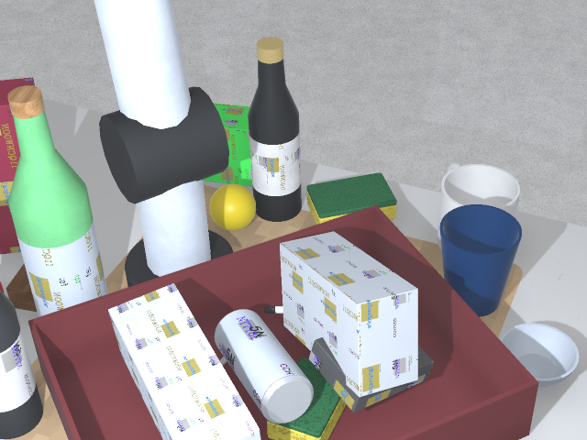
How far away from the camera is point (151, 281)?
1.029 metres

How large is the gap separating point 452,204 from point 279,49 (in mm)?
260

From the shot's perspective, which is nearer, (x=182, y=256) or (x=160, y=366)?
(x=160, y=366)

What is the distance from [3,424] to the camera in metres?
0.954

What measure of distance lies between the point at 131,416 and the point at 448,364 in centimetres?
32.8

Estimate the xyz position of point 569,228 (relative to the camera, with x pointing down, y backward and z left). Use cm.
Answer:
(1.1, -119.4, -33.3)

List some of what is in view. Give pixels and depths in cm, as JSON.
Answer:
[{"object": "bowl", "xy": [542, 351], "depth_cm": 103.0}, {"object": "bottle", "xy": [51, 214], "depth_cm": 93.6}]

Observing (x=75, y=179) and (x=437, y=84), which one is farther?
(x=437, y=84)

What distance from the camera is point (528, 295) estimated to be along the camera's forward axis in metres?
1.105

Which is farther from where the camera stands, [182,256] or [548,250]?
[548,250]

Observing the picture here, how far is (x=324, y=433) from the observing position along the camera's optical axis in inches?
36.67

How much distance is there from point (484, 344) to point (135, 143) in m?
0.394

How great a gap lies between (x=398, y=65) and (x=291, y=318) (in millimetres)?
2157

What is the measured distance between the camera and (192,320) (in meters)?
0.936

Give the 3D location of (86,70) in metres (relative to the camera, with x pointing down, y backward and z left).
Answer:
(-0.472, -3.114, 0.652)

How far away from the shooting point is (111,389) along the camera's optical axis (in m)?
1.010

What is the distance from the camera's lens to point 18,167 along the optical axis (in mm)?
934

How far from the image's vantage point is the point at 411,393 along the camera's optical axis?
3.263ft
